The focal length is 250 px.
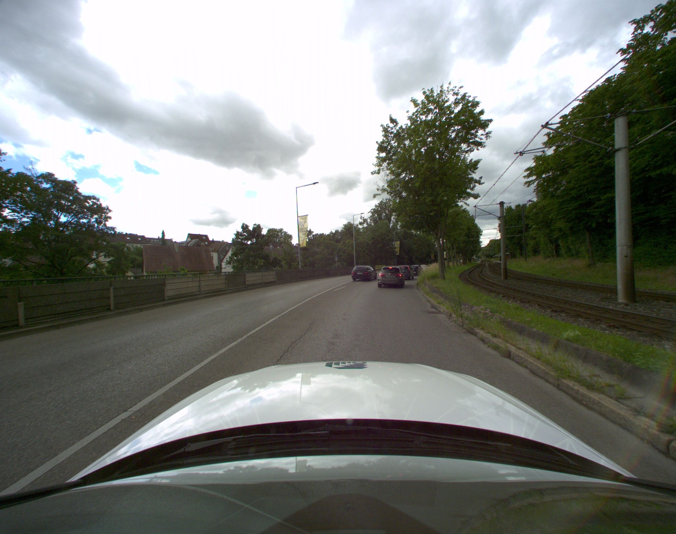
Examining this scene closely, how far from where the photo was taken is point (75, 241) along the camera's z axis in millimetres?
12393

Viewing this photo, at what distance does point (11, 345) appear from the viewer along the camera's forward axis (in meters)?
4.88

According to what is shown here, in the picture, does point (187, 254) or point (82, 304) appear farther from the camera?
point (187, 254)

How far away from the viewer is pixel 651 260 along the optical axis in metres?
17.6

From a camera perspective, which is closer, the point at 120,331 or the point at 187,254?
the point at 120,331

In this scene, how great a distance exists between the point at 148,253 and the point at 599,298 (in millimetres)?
58134

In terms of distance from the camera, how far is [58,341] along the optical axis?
5.13 meters

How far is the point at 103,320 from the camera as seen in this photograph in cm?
709

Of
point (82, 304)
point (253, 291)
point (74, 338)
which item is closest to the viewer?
point (74, 338)

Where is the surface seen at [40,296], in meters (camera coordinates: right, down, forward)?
(-7.37, 0.75, 6.17)

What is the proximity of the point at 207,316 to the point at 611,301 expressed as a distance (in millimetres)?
14016

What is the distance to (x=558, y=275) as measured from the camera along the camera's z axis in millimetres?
22644

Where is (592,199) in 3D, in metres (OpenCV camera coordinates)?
(20.13, -5.21, 20.37)

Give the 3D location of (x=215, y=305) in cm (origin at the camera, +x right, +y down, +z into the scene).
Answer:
(-500, 155, 997)

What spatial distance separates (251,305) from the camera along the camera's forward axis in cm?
980

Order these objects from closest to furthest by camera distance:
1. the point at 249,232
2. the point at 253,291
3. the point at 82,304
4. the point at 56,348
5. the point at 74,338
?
the point at 56,348, the point at 74,338, the point at 82,304, the point at 253,291, the point at 249,232

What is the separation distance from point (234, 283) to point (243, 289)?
0.66 meters

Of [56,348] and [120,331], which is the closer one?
[56,348]

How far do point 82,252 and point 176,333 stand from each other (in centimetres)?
1163

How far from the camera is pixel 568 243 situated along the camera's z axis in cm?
2978

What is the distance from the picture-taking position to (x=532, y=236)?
43398 millimetres

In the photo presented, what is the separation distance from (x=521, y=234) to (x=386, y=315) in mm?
59835

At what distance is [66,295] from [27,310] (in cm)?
86
